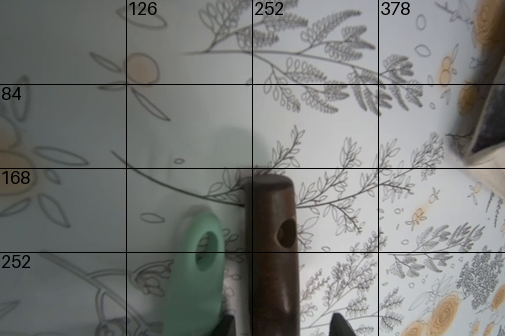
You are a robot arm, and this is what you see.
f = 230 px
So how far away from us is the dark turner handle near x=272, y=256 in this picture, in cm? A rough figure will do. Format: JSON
{"value_cm": 8}
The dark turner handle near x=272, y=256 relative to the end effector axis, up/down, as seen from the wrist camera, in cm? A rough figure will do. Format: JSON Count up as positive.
{"up_cm": 3}
